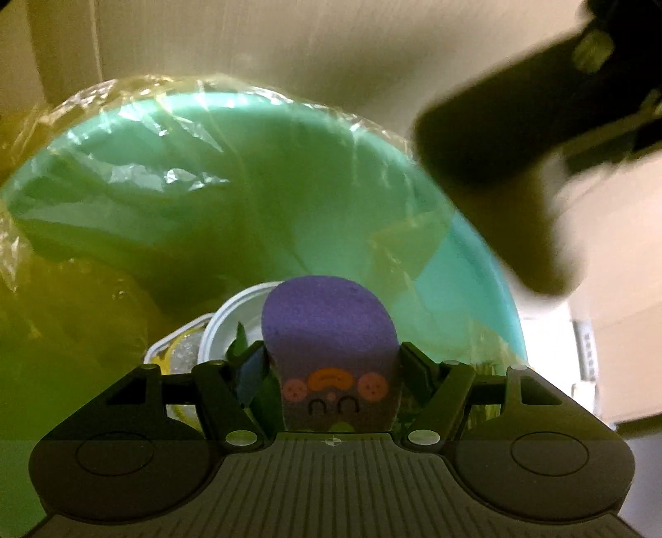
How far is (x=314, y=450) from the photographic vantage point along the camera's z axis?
5.7 centimetres

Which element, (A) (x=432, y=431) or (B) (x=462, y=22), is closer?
(A) (x=432, y=431)

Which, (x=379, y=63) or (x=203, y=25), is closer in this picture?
(x=203, y=25)

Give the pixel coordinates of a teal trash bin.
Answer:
(483, 264)

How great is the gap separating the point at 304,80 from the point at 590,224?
31.3cm

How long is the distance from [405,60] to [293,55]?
0.06 meters

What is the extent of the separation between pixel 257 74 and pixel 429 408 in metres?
0.18

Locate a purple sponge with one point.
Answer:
[327, 327]

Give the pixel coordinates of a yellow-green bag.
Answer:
[82, 314]

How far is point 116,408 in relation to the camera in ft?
0.20

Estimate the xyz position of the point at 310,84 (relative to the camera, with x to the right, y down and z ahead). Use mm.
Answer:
(-12, -108, 154)

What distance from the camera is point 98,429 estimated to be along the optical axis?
0.05m

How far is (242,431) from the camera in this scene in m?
0.06

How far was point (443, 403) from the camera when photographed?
0.07 m

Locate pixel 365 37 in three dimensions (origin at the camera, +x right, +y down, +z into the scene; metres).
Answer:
(0.018, -0.123, 0.126)

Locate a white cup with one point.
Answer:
[223,327]

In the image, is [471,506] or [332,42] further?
[332,42]

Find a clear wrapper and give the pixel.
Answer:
[174,351]

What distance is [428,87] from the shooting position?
151 mm

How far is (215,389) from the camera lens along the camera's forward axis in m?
0.08

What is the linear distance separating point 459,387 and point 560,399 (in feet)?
0.10

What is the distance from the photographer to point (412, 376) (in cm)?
11.6
